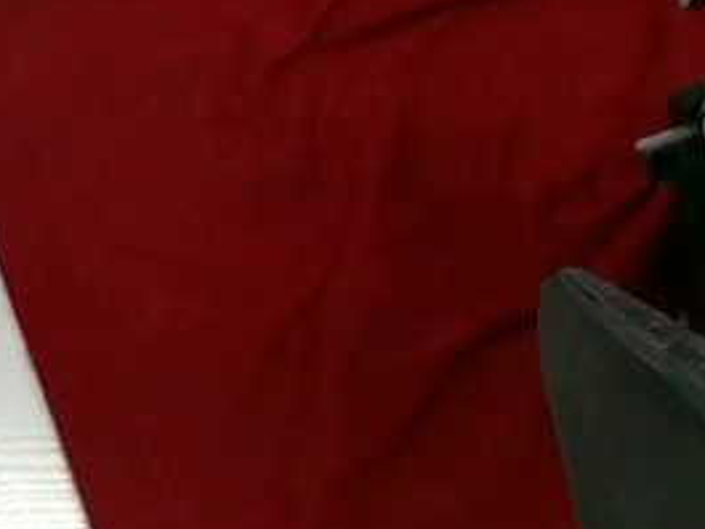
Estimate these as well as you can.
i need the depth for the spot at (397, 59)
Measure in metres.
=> 0.433 m
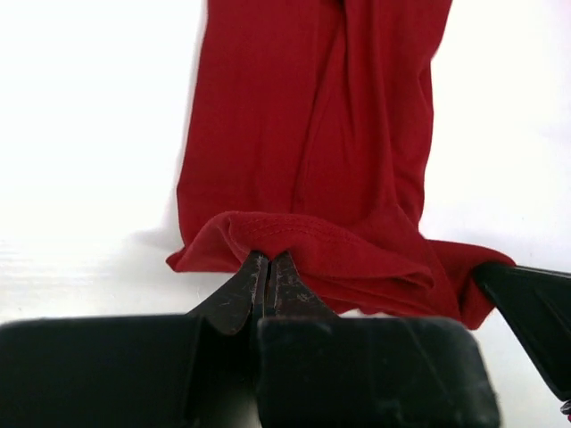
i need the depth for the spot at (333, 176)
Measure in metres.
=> 0.297 m
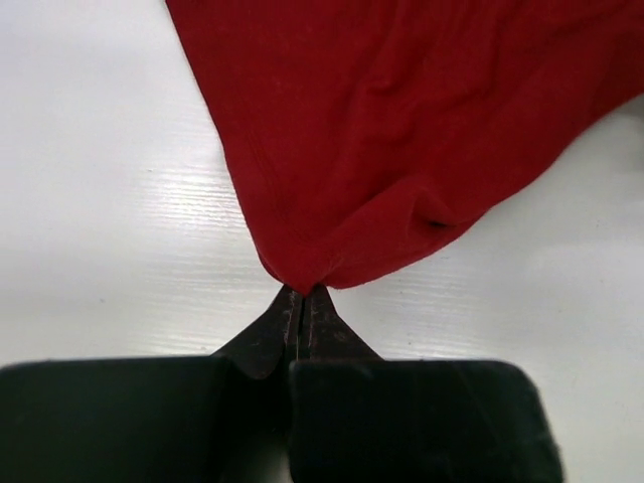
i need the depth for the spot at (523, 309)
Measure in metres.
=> 0.270 m
